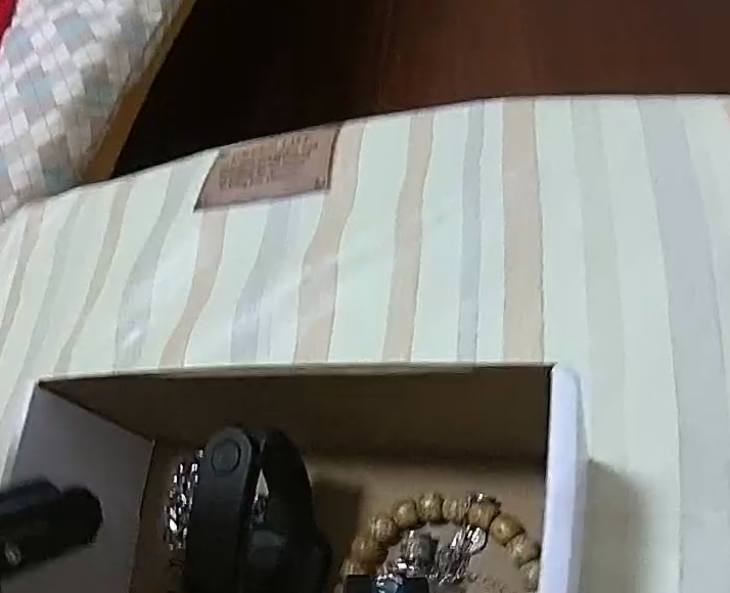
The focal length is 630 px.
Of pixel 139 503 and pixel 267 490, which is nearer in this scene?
pixel 267 490

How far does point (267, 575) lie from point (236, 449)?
0.130 feet

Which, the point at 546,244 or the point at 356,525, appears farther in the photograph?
the point at 546,244

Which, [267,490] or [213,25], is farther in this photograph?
[213,25]

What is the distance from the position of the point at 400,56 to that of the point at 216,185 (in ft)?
2.811

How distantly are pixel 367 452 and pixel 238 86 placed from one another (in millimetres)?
1146

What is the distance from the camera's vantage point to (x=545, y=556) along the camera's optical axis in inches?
4.47

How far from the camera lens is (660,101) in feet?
0.814

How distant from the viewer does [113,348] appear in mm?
296

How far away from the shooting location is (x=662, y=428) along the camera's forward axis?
0.184 m

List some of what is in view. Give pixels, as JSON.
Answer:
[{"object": "bracelet", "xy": [441, 518]}]

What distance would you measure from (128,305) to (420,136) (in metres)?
0.165

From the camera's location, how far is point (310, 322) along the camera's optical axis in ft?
0.840

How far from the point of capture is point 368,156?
0.292 meters

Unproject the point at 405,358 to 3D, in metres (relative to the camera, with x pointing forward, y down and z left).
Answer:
(0.232, 0.023, -0.015)

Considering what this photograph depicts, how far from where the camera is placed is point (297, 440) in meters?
0.211

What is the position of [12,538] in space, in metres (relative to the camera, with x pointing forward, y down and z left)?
(0.140, 0.059, 0.095)

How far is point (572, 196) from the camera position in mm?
240
